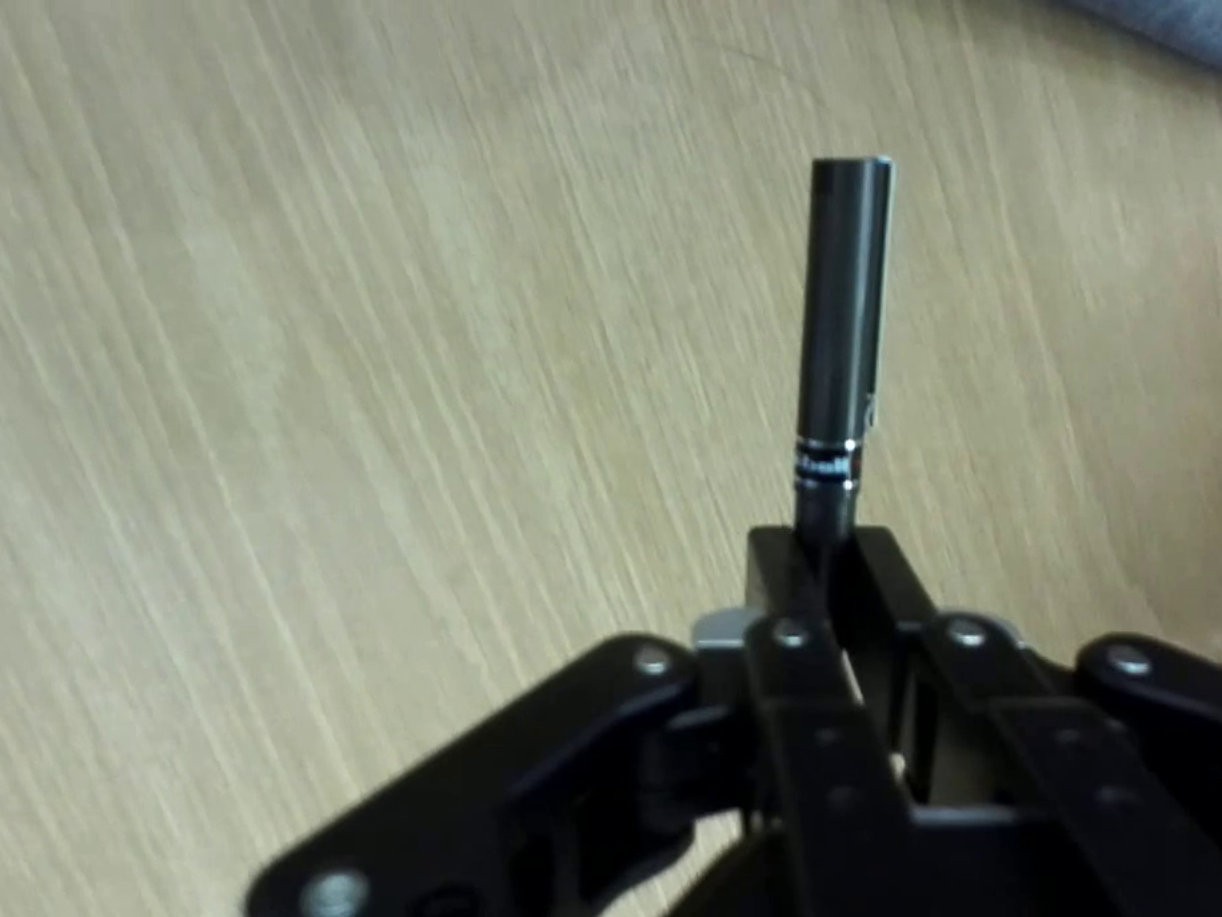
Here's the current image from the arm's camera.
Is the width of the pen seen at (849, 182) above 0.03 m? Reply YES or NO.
NO
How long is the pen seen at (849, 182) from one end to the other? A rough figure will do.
around 0.06 m
